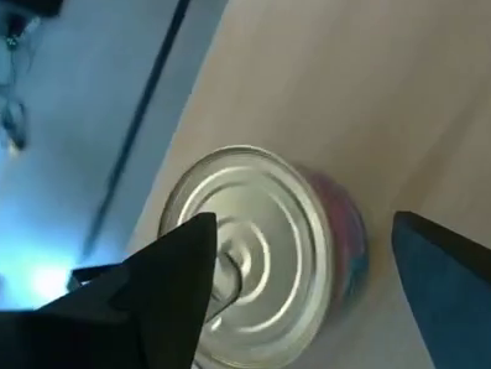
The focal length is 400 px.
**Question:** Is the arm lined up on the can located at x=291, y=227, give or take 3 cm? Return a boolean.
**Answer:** true

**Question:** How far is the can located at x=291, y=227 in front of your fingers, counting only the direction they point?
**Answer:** 3 cm

